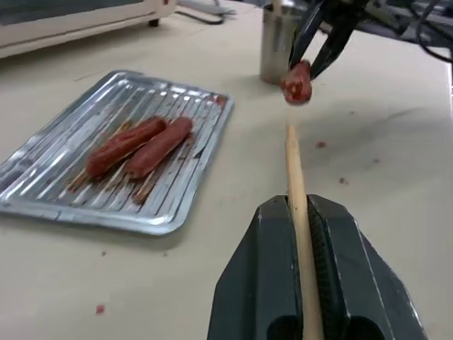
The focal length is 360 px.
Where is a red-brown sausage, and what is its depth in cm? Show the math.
Location: (296, 83)
Endpoints: (295, 66), (296, 105)
Size in the image = sqrt((296 - 295)^2 + (105 - 66)^2) = 39 px
Physical size: about 3.6 cm
Distance = focal length * physical size / size in the image = 360 * 3.6 / 39 = 33.2 cm
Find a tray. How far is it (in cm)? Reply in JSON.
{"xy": [42, 183], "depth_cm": 24.9}
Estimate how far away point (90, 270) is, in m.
0.203
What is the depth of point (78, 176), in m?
0.262
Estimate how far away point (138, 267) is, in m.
0.211
